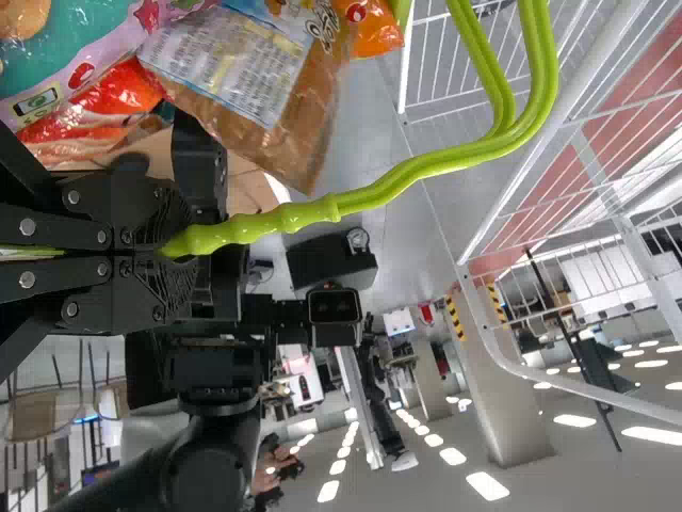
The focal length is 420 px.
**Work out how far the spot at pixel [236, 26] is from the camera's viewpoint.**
I'd estimate 21.4 centimeters.

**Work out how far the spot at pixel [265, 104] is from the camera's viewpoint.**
I'd estimate 20.9 centimeters.

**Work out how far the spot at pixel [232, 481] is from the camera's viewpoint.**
I'd estimate 34.2 centimeters.

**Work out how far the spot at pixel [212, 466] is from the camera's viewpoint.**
I'd estimate 33.9 centimeters.

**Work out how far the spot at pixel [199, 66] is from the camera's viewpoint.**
I'd estimate 20.8 centimeters.

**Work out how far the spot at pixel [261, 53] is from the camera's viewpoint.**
I'd estimate 21.3 centimeters.

